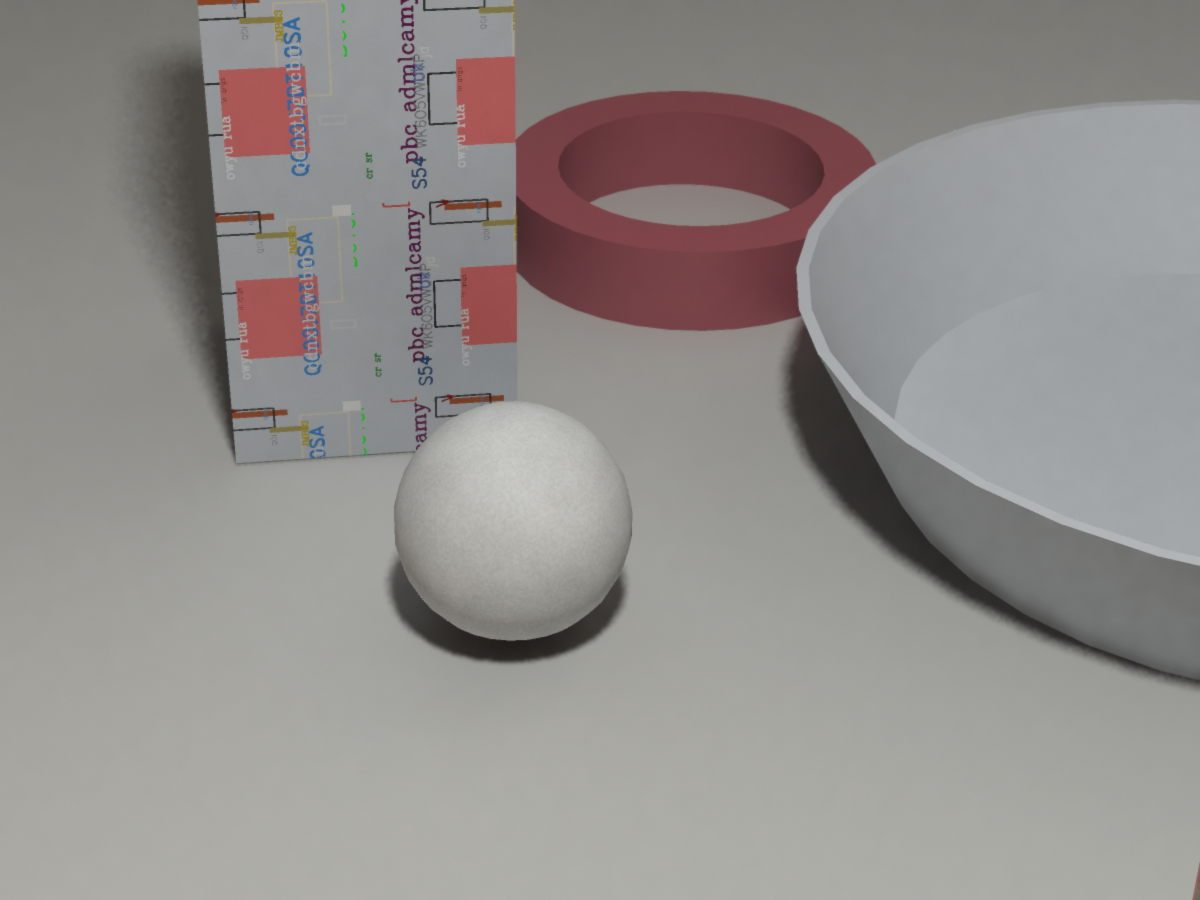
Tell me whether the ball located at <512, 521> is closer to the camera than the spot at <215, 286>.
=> yes
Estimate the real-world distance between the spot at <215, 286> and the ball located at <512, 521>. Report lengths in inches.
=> around 7.9 inches
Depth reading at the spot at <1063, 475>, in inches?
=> around 22.3 inches
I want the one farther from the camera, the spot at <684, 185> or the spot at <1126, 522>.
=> the spot at <684, 185>
